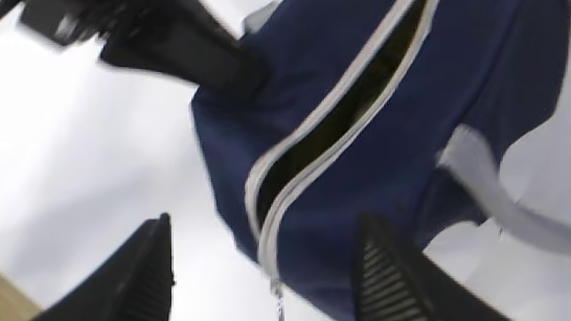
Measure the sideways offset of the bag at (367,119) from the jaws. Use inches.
right by 1.9 inches

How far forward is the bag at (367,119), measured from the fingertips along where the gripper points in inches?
4.1 inches

